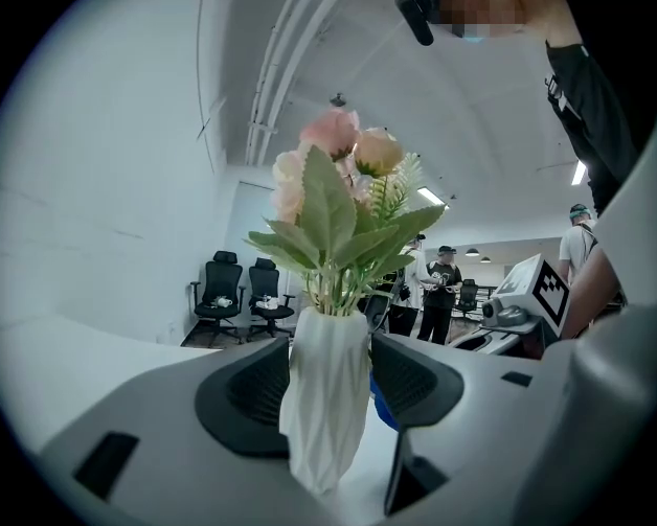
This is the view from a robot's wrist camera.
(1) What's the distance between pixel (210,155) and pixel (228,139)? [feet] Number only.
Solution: 2.4
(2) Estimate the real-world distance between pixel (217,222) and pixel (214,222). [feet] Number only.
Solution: 0.1
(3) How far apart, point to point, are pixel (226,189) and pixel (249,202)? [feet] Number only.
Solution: 1.4
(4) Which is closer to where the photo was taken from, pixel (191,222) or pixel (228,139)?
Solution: pixel (191,222)
